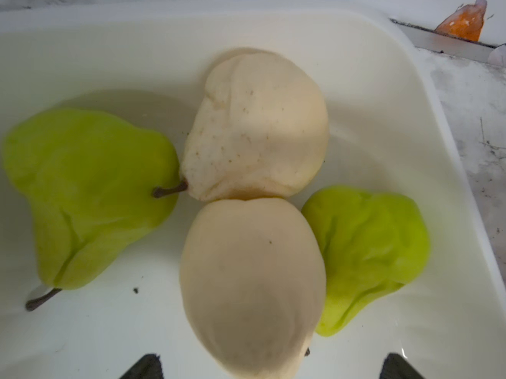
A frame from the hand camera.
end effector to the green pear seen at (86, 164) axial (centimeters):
4.4
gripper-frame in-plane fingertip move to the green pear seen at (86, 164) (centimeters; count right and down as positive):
[-7.6, -5.8]
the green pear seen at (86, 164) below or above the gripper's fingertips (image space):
above
